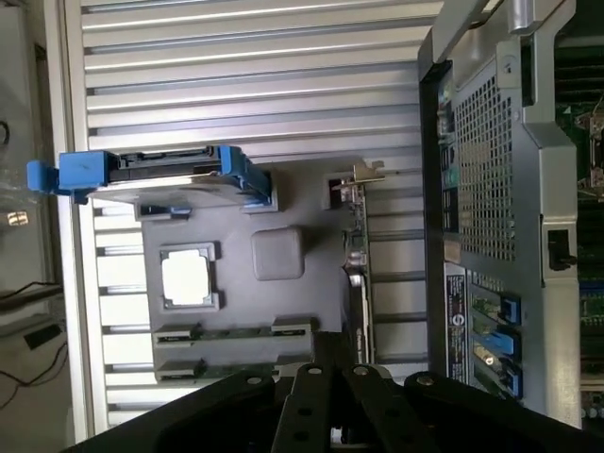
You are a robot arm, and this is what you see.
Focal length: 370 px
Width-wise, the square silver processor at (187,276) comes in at 0.047 metres.
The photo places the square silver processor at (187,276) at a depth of 0.346 metres.
